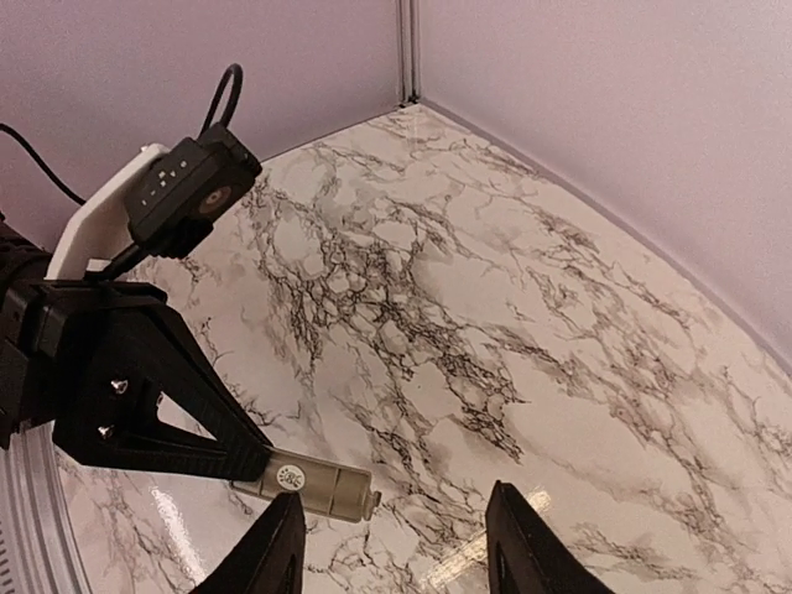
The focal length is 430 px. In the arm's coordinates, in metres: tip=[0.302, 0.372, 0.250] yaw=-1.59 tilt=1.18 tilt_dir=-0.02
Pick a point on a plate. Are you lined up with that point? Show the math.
Plate: pixel (316, 485)
Going straight down, the gripper lands at: (395, 572)
Gap right in the image ≈ -0.030 m
Gap up in the image ≈ 0.021 m
Image right, in the arm's axes = (cos(yaw), sin(yaw)) = (cos(-1.59), sin(-1.59)) = (-0.019, -1.000)
Image up, in the arm's axes = (-sin(yaw), cos(yaw)) = (1.000, -0.019)
Move = gap right · image right + gap up · image up = -0.030 · (-0.019, -1.000) + 0.021 · (1.000, -0.019) = (0.022, 0.030) m
New position = tip + move = (0.302, 0.372) + (0.022, 0.030) = (0.324, 0.402) m
Length of the move = √(0.022² + 0.030²) = 0.037 m
Lined up (within 0.02 m)? 0.037 ≥ 0.02, so no
